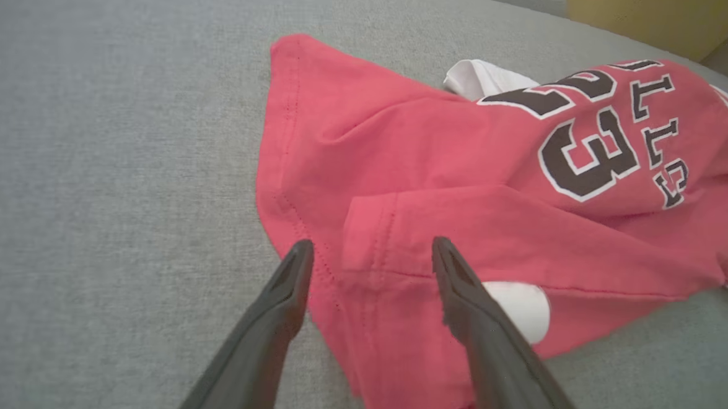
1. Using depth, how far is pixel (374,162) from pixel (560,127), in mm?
96 mm
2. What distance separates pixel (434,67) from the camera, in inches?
9.3 in
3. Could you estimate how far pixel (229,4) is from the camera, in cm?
23.2 cm
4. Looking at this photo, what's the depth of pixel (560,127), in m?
0.150 m
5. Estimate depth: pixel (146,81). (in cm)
17.6 cm
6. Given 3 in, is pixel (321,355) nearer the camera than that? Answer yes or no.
no
